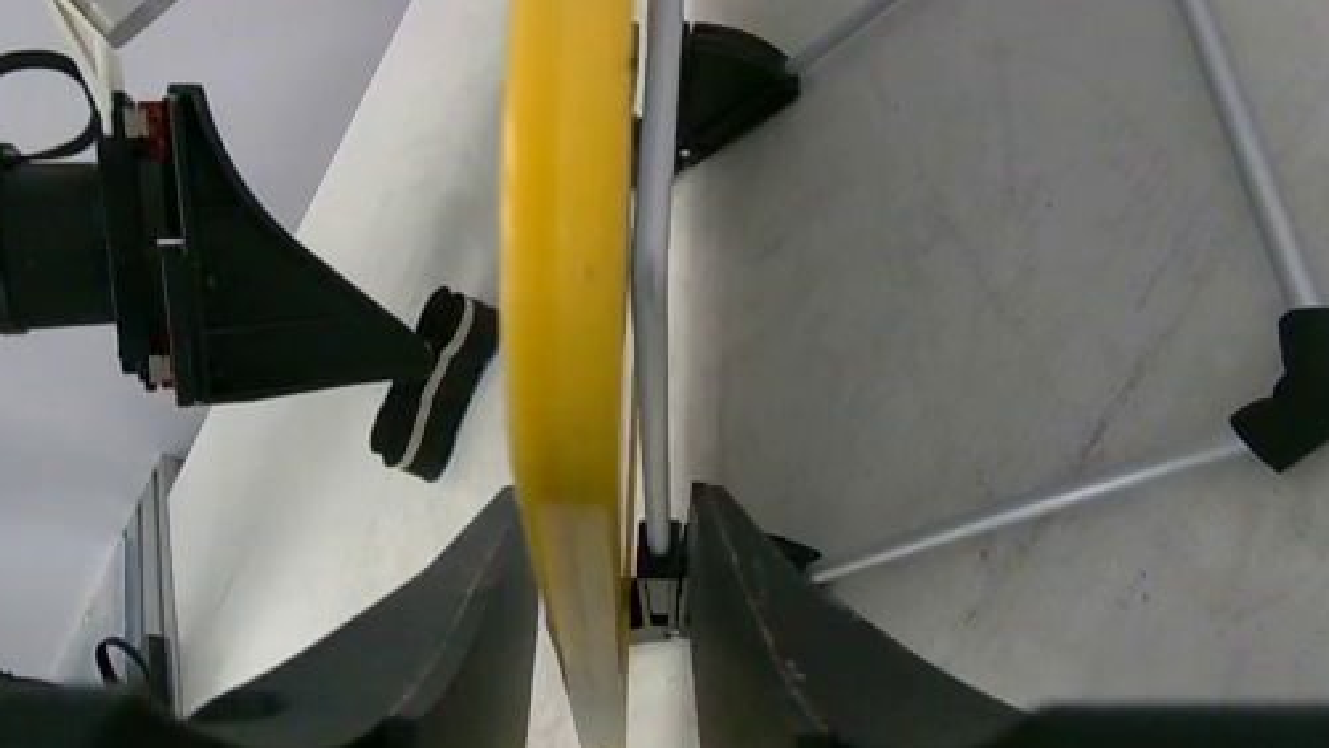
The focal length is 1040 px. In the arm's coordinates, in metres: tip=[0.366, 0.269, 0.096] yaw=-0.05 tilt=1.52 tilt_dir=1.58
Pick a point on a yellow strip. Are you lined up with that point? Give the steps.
Yellow strip: at (571, 11)
Going straight down, the gripper lands at: (963, 646)
Error right in the image ≈ 0.066 m (as if seen from straight overhead; perspective puts the point's pixel left of the landing spot)
Error up in the image ≈ -0.007 m (as if seen from straight overhead; perspective puts the point's pixel above the landing spot)
Image right, in the arm's axes = (cos(yaw), sin(yaw)) = (cos(-0.05), sin(-0.05)) = (0.999, -0.050)
Image up, in the arm's axes = (-sin(yaw), cos(yaw)) = (0.050, 0.999)
Move = error right · image right + error up · image up = 0.066 · (0.999, -0.050) + (-0.007) · (0.050, 0.999) = (0.066, -0.010) m
Target = tip + move = (0.366, 0.269) + (0.066, -0.010) = (0.432, 0.259) m
Length of the move = √(0.066² + (-0.010)²) = 0.067 m
Lined up (within 0.02 m)? 0.067 ≥ 0.02, so no
